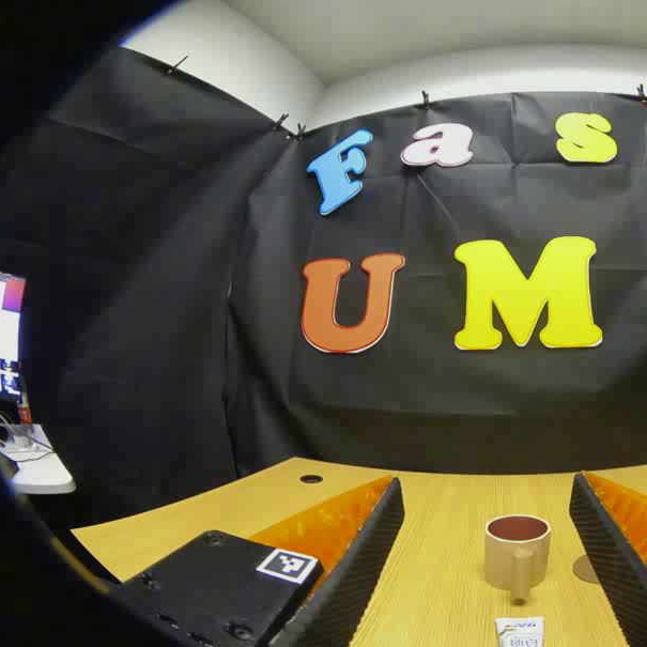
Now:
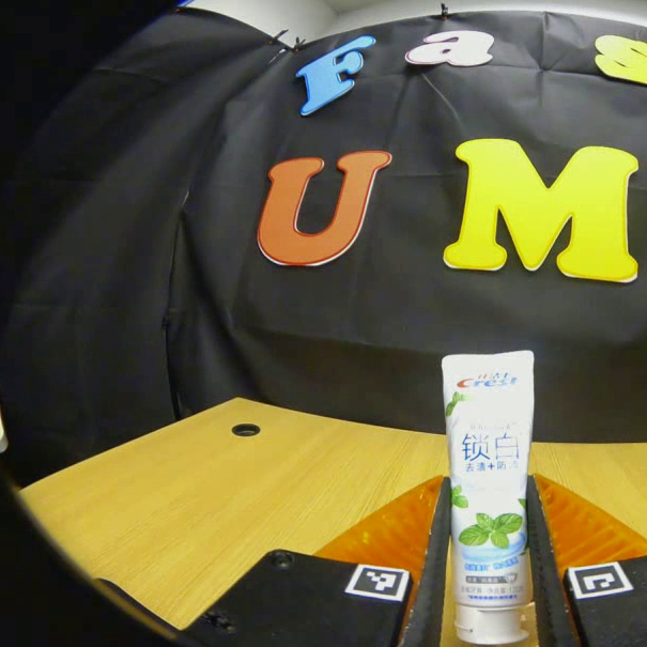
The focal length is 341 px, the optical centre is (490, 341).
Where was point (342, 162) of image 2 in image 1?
[365, 263]
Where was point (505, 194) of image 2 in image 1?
[495, 287]
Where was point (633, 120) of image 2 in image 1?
[591, 202]
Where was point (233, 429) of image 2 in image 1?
[300, 478]
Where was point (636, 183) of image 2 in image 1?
[596, 263]
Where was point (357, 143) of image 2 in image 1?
[373, 244]
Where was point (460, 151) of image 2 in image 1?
[458, 253]
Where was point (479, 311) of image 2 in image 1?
[486, 379]
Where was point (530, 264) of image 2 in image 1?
[520, 341]
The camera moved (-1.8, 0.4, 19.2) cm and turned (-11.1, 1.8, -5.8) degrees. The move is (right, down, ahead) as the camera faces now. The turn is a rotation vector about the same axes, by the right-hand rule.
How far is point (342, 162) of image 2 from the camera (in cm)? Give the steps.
Match in image 1: (365, 263)
Lens distortion: too large to triangulate
Depth ≈ 54.2 cm
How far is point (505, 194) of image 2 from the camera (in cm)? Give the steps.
Match in image 1: (495, 287)
Lens distortion: too large to triangulate
Depth ≈ 54.6 cm
